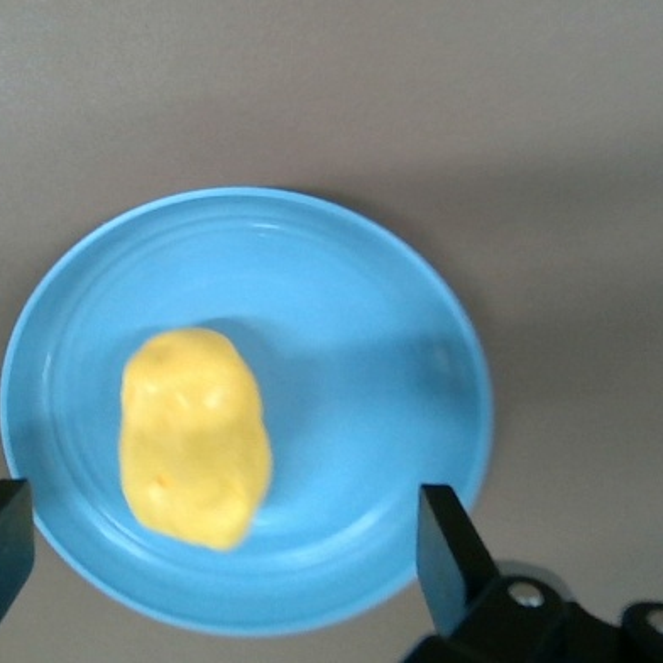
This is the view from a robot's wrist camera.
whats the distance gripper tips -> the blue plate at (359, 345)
The blue plate sits 12.2 cm from the gripper's fingertips.
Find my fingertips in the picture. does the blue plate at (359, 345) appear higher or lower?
The blue plate at (359, 345) is higher in the picture.
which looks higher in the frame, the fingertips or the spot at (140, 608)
In the frame, the fingertips appear higher than the spot at (140, 608).
